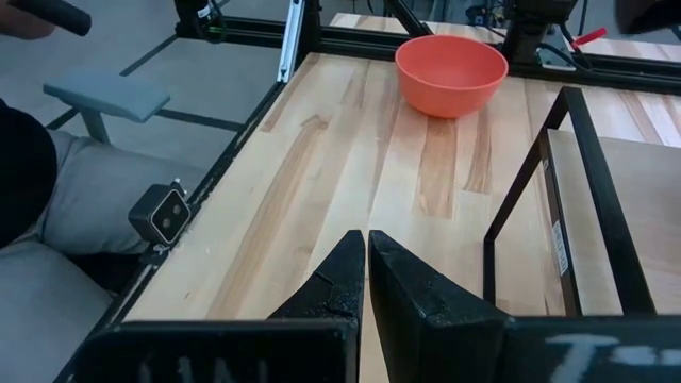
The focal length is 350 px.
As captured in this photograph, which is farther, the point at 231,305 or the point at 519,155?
the point at 519,155

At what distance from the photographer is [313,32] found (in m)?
0.621

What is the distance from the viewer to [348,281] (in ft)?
0.234

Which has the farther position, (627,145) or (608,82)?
(608,82)

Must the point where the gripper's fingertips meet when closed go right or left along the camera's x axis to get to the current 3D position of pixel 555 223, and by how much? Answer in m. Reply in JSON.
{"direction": "right", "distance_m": 0.116}

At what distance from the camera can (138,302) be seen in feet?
1.056

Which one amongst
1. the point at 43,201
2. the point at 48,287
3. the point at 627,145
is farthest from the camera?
the point at 43,201

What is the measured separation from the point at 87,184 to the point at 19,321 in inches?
9.48

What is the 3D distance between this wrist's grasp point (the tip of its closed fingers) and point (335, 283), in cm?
4.0

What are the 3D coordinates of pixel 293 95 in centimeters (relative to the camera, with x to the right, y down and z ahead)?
(-7.2, -15.2, 55.0)

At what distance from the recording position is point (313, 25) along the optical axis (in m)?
0.613

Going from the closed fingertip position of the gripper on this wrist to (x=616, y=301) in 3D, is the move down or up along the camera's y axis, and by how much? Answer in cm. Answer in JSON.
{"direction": "down", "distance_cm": 3.5}

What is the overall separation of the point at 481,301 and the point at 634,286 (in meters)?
0.112

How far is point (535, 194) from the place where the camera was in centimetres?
40.3

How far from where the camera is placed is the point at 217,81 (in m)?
2.268

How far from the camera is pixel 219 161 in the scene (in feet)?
1.479

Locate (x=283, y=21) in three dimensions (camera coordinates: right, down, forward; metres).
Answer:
(-0.109, -0.336, 0.686)

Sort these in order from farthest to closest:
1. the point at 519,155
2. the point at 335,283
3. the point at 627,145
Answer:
the point at 519,155
the point at 627,145
the point at 335,283

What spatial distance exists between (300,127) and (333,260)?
1.405 feet

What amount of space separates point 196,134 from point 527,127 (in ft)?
5.810

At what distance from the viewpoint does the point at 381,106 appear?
52.3 centimetres

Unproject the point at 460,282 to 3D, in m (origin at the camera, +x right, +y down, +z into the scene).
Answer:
(0.116, 0.087, 0.330)

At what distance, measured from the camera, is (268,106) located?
20.91 inches

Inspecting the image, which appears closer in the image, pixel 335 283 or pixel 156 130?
pixel 335 283

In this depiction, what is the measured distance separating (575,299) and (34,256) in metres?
0.735

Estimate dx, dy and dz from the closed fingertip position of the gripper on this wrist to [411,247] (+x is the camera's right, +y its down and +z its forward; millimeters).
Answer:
(64, 40, 249)

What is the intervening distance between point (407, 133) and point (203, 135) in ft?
5.413
